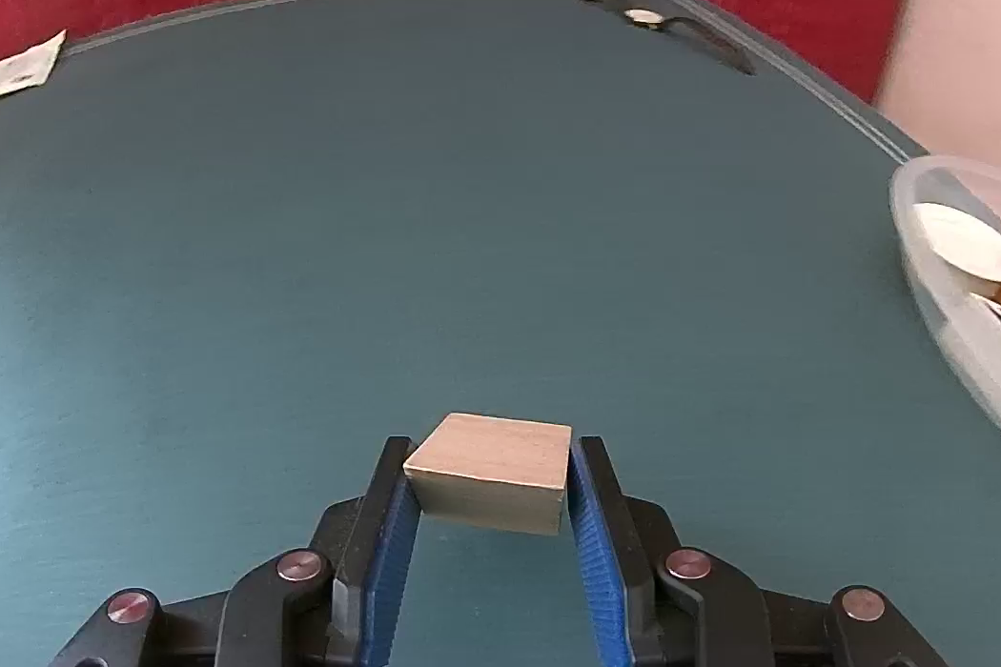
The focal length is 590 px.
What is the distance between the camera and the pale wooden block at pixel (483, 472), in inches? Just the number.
4.2

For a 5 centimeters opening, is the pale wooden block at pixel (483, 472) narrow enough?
Yes.

